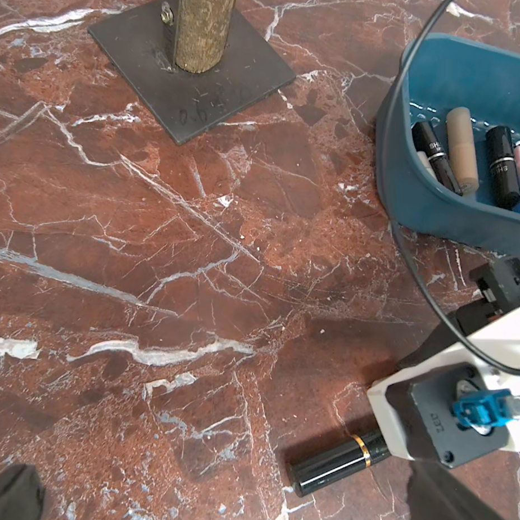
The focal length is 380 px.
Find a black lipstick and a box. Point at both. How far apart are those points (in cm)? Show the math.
Black lipstick: at (338, 462), depth ≈ 23.7 cm
Box: at (443, 79), depth ≈ 35.6 cm
Gap across the image ≈ 31.2 cm
Depth gap = 35.6 − 23.7 = 11.9 cm
Distance = √(gap across the image² + depth gap²) = √(31.2² + 11.9²) = 33.4 cm
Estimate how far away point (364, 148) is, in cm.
35.5
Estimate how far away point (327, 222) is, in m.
0.320
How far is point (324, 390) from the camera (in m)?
0.270
